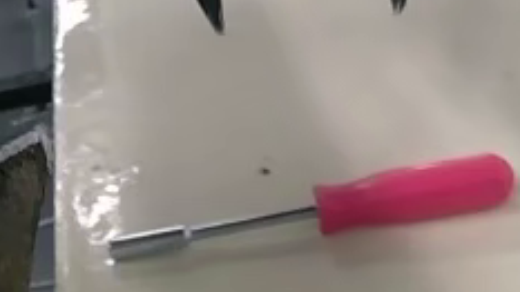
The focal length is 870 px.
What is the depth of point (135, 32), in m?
0.538
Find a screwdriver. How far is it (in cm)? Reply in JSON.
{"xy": [458, 186], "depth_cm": 36.4}
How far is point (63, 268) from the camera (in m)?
0.374
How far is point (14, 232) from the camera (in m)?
0.087
